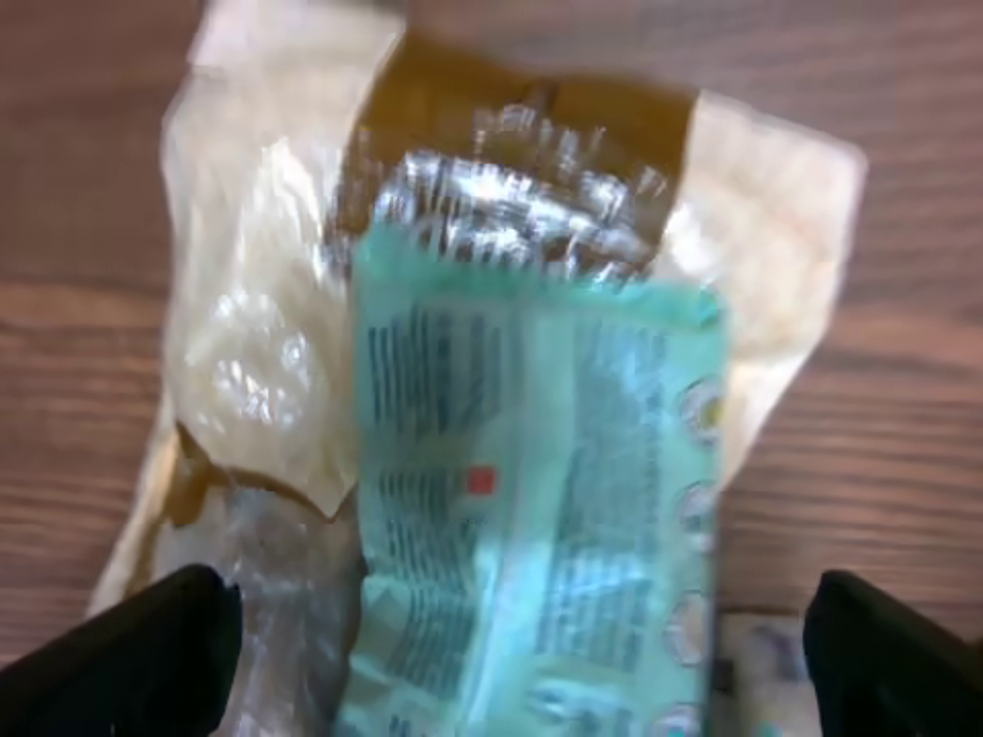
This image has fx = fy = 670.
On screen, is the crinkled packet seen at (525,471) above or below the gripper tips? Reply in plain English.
The crinkled packet seen at (525,471) appears above the gripper tips in the image.

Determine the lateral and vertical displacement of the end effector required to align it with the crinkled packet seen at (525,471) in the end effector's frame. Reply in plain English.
Roughly 0.4 centimeters right and 0.4 centimeters up.

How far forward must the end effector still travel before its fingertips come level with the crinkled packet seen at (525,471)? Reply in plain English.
About 2.7 centimeters along the axis.

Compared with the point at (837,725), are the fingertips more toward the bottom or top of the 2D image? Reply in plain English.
The fingertips are closer to the top edge than the point at (837,725).

